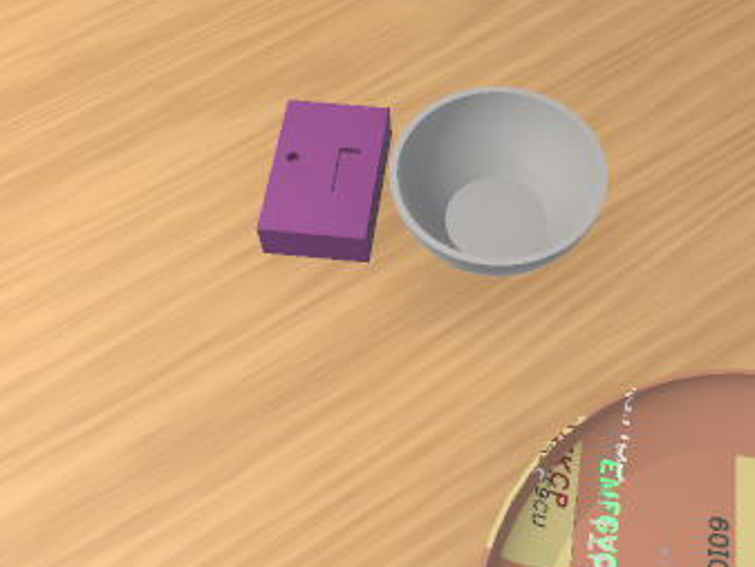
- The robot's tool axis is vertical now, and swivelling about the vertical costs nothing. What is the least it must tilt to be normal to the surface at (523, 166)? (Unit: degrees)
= 50
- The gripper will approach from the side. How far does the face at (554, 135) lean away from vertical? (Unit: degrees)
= 23
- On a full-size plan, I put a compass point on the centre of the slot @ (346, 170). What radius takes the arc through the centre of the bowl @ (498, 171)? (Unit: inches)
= 3
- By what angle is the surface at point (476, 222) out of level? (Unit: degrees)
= 0
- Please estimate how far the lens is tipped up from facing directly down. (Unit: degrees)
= 29
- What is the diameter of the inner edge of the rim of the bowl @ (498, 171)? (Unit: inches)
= 4
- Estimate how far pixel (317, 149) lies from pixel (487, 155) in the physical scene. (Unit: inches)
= 3
